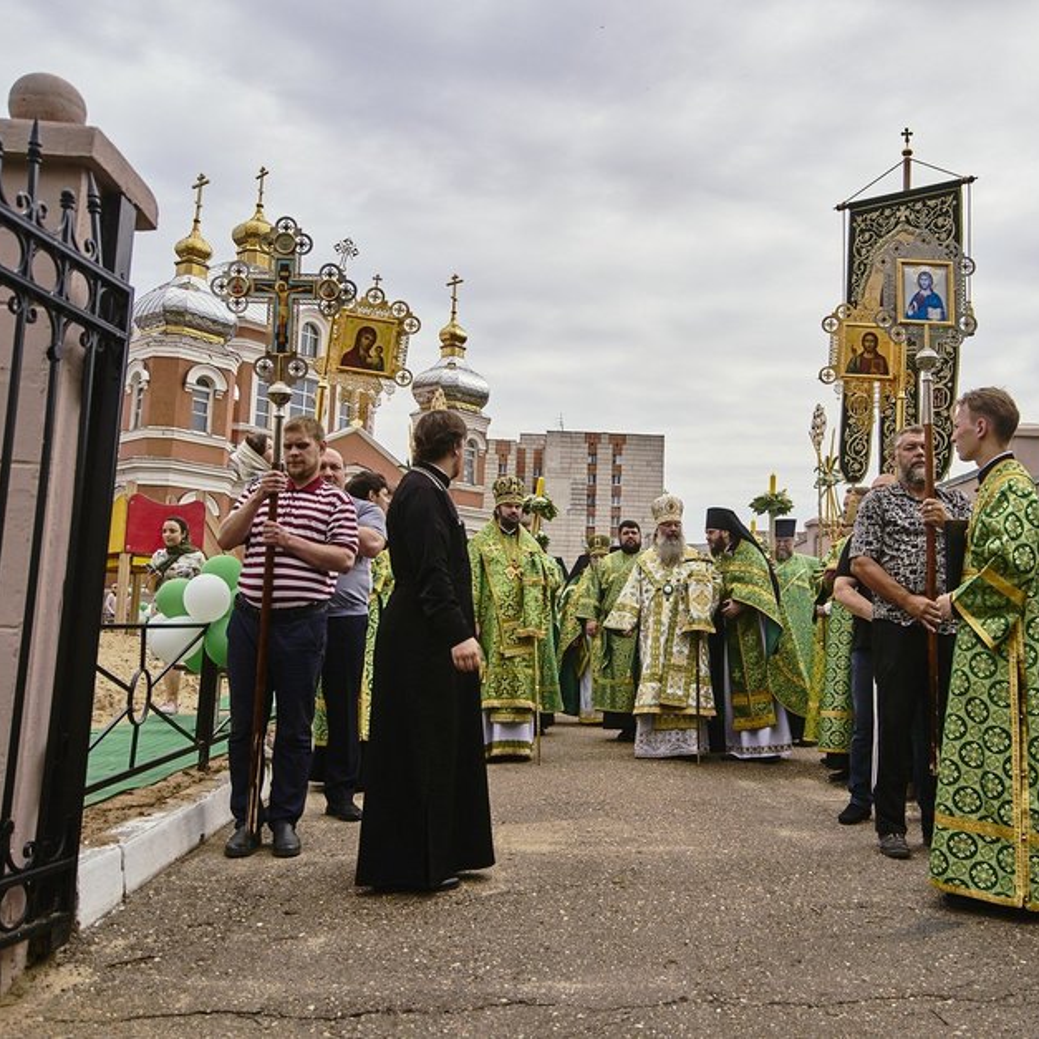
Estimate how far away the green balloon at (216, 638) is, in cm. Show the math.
Edges: (223, 616), (219, 669)
Actual span ≈ 34.3 cm
Span in pixels = sqrt((223 - 219)^2 + (669 - 616)^2) = 53 px
Focal length ≈ 1100 px
Distance = focal length * actual span / span in pixels = 1100 * 34.3 / 53 = 711.9 cm
